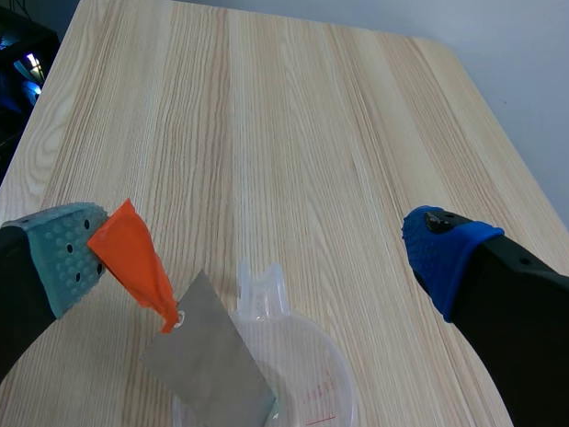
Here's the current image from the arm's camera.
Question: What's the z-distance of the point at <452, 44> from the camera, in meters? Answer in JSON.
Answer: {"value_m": 0.621}

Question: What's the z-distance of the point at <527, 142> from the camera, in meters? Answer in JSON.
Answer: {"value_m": 0.661}

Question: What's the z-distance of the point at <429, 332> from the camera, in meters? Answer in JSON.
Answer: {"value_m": 0.313}

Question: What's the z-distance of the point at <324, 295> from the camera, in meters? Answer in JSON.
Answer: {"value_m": 0.314}

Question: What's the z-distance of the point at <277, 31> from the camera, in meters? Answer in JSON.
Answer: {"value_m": 0.545}

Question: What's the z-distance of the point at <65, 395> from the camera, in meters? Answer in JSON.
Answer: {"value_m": 0.238}

